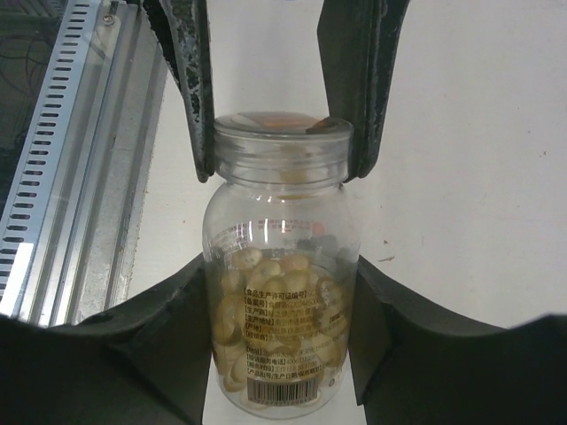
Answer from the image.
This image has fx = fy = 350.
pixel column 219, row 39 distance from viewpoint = 38.4 centimeters
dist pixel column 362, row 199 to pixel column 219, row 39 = 24.0 centimeters
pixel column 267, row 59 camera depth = 37.9 centimeters
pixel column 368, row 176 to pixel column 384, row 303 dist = 27.1 centimeters
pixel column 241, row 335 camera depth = 10.3 centimeters
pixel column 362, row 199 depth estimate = 33.8 centimeters
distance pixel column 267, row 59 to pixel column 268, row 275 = 34.2 centimeters
